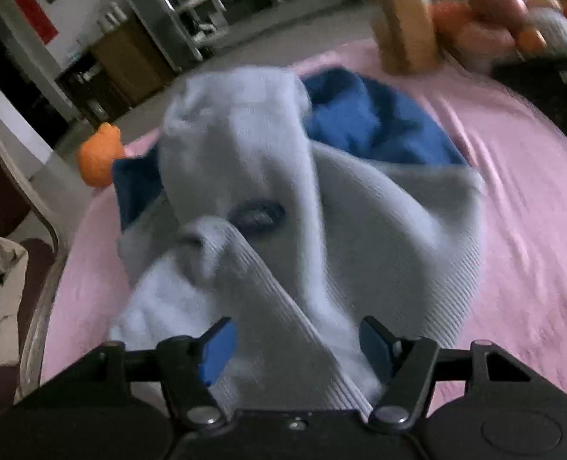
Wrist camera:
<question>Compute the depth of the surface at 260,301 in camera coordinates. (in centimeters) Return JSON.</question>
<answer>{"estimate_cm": 19.0}</answer>
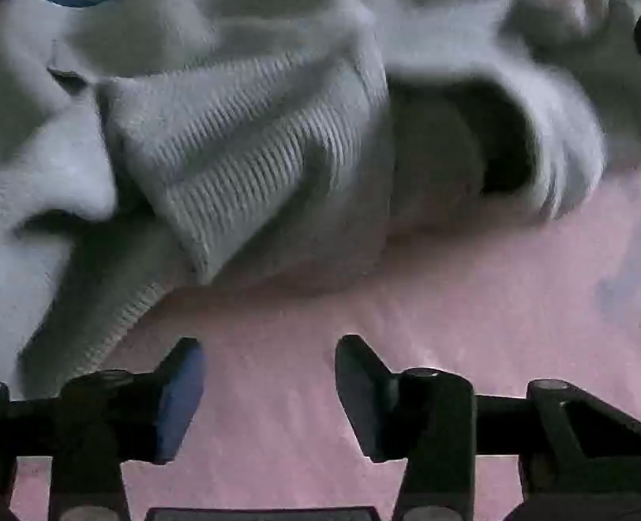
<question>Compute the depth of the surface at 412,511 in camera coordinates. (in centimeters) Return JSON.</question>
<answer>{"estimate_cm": 6.5}</answer>
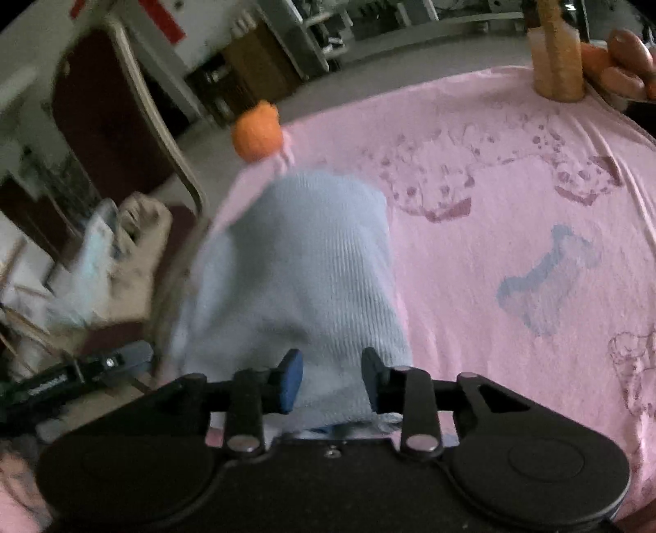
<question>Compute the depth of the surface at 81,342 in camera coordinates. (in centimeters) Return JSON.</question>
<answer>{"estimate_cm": 38.6}</answer>
